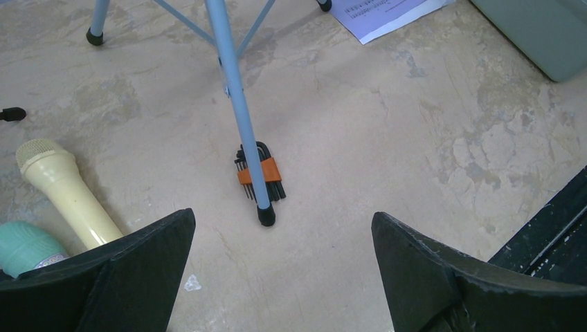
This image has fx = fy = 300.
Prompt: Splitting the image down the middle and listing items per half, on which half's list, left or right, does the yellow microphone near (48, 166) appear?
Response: left

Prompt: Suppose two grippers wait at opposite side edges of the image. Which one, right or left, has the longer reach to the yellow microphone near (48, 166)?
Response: right

